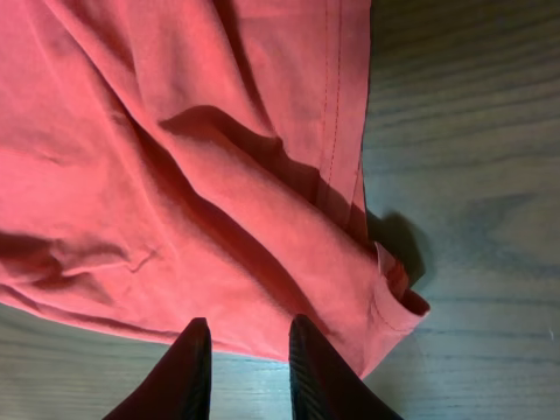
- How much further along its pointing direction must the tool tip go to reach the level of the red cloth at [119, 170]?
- 12.9 cm or so.
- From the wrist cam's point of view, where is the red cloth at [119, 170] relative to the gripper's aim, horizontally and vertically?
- Translate 7.2 cm left and 0.2 cm up.
